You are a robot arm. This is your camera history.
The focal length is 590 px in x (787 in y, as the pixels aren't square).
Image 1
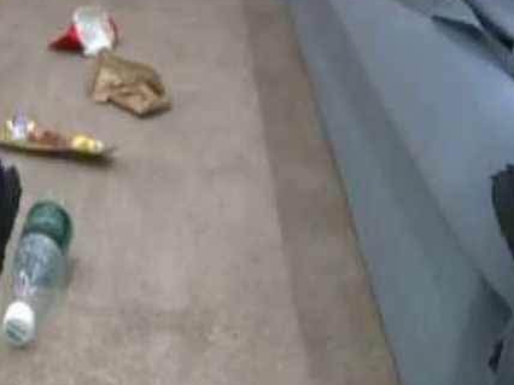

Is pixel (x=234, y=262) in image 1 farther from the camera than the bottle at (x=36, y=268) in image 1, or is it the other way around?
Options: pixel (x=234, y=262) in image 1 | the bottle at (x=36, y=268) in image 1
pixel (x=234, y=262) in image 1
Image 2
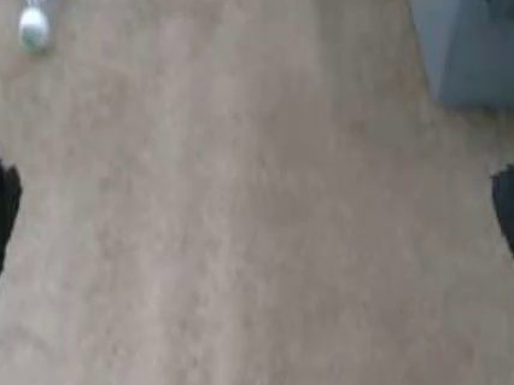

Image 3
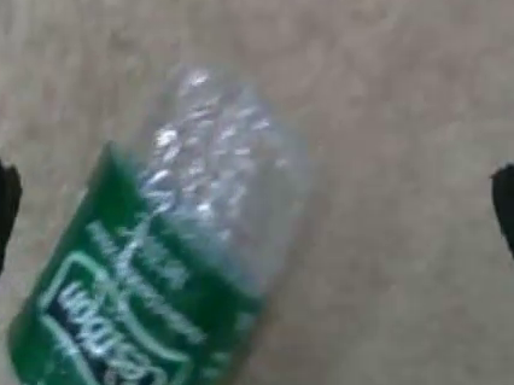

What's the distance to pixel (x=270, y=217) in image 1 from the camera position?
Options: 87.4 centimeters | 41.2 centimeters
87.4 centimeters
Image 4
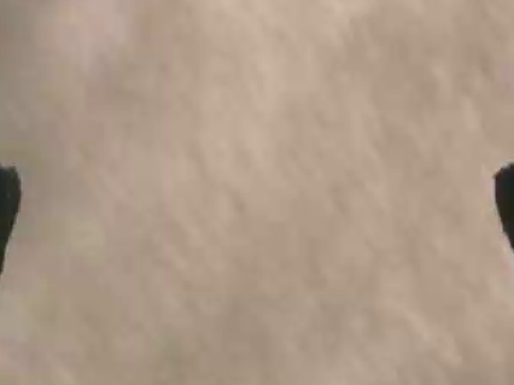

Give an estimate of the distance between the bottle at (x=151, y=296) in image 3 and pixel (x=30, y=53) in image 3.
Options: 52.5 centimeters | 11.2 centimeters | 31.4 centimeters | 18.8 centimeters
11.2 centimeters
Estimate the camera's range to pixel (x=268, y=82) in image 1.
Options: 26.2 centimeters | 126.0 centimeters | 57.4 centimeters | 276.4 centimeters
126.0 centimeters
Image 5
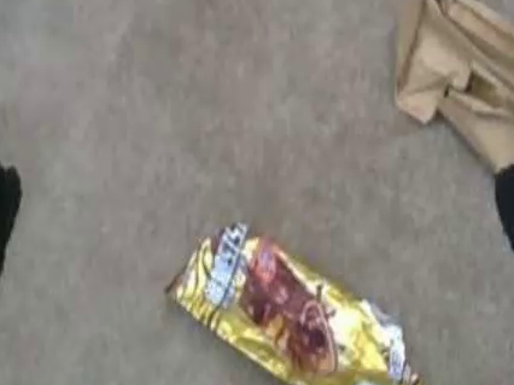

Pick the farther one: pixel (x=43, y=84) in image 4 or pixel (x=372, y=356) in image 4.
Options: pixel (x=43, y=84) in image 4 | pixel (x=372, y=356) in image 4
pixel (x=43, y=84) in image 4
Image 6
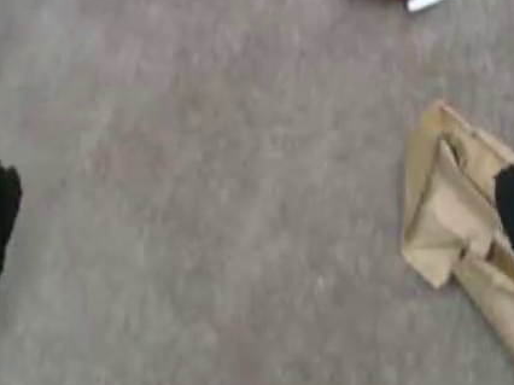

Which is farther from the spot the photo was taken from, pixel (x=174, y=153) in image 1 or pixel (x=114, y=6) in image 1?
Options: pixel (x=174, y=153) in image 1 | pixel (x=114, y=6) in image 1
pixel (x=114, y=6) in image 1
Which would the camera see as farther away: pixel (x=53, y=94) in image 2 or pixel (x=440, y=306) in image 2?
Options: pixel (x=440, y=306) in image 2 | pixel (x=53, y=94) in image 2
pixel (x=53, y=94) in image 2
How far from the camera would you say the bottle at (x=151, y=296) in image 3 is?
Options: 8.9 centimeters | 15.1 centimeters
15.1 centimeters
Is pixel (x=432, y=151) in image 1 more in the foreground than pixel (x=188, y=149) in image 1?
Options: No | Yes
Yes
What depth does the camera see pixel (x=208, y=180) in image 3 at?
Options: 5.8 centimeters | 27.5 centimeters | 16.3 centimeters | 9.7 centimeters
16.3 centimeters
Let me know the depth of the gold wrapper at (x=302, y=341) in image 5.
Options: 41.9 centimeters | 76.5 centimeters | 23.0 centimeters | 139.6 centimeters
41.9 centimeters
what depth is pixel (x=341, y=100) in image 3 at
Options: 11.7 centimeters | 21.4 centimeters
21.4 centimeters
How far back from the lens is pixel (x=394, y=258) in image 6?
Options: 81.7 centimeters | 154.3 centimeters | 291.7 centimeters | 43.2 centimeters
43.2 centimeters
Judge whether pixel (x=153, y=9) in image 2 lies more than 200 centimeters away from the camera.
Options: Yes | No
No
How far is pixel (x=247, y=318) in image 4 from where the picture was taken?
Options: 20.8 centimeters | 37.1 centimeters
37.1 centimeters
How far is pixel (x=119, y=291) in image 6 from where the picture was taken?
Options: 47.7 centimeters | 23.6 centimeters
47.7 centimeters
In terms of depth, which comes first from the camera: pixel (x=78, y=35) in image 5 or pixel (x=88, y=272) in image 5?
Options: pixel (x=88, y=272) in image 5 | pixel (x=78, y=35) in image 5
pixel (x=88, y=272) in image 5
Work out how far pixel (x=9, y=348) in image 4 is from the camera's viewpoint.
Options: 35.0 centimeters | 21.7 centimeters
35.0 centimeters
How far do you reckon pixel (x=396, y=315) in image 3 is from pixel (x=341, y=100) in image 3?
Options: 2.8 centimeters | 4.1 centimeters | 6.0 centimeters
6.0 centimeters
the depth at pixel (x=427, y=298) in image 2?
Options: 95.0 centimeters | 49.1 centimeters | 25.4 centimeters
49.1 centimeters
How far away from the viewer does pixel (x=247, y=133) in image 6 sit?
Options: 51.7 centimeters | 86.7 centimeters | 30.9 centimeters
51.7 centimeters
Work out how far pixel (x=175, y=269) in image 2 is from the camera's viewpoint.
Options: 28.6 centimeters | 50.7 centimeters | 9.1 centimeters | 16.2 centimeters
50.7 centimeters
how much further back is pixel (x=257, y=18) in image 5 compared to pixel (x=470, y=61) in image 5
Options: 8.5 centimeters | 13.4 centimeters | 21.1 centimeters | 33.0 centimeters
13.4 centimeters
